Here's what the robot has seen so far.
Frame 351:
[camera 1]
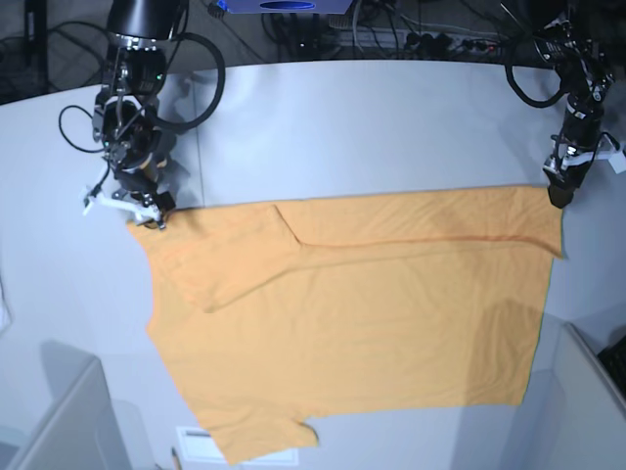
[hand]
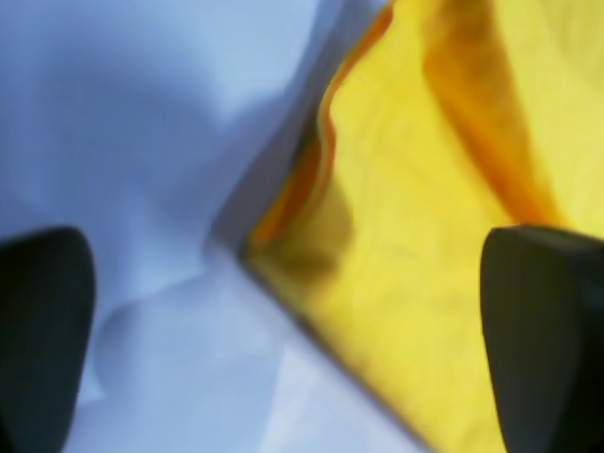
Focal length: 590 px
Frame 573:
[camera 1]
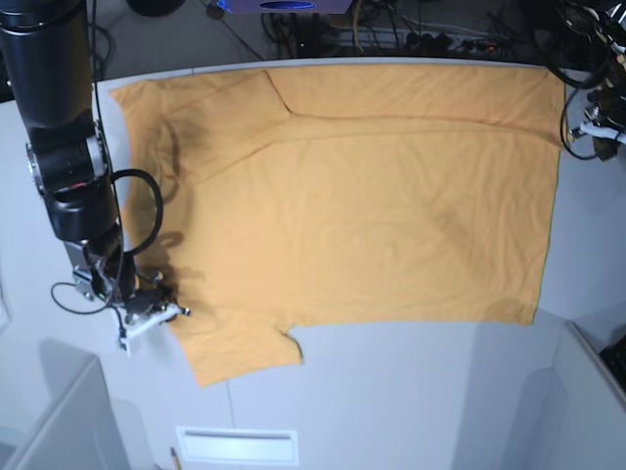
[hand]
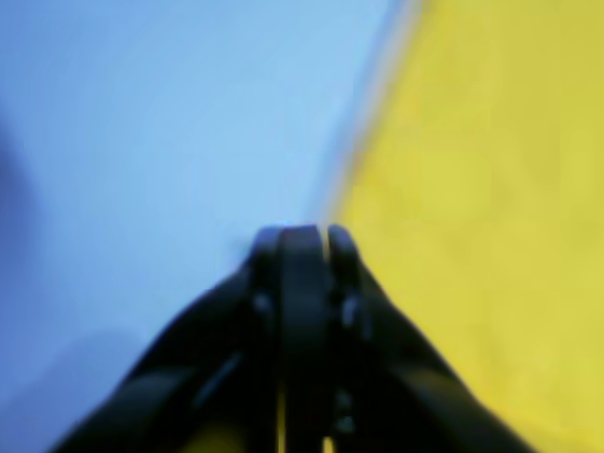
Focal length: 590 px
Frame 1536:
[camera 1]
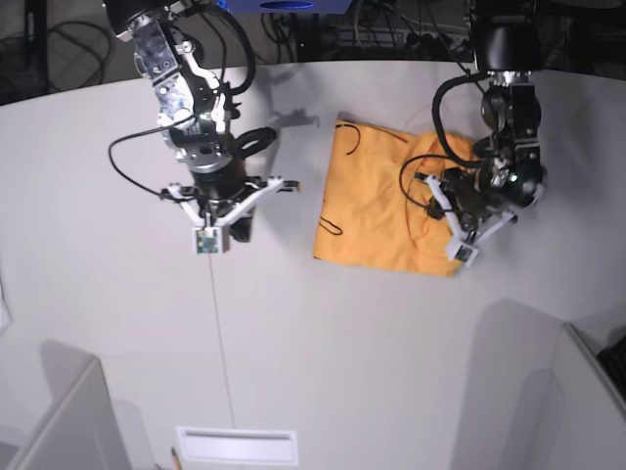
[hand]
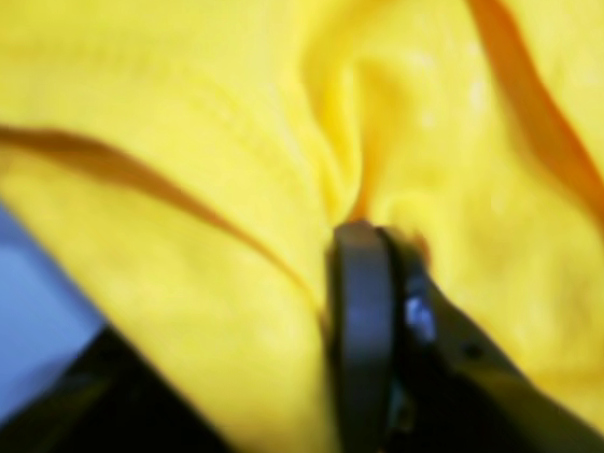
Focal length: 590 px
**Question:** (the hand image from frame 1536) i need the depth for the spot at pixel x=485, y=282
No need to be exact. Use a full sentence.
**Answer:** Seen from the camera, the spot at pixel x=485, y=282 lies at a depth of 0.12 meters.

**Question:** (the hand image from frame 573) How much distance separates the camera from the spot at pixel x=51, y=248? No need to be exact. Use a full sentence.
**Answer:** The spot at pixel x=51, y=248 lies at roughly 0.22 meters from the camera.

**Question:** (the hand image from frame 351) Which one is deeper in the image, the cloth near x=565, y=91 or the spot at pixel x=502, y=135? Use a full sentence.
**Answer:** Measured from the camera, the farther of the spot at pixel x=502, y=135 and the cloth near x=565, y=91 is the cloth near x=565, y=91.

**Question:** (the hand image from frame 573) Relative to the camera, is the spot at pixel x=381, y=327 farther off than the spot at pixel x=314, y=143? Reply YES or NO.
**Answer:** NO.

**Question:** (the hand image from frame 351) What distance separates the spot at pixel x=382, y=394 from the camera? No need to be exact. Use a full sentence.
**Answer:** The range from the camera to the spot at pixel x=382, y=394 is 0.16 meters.

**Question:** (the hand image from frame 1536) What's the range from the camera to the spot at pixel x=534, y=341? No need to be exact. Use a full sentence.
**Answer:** The range from the camera to the spot at pixel x=534, y=341 is 0.12 meters.

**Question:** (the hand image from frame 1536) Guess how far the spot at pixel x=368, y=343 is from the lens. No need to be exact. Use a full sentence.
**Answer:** The z-distance from the camera to the spot at pixel x=368, y=343 is 0.09 meters.

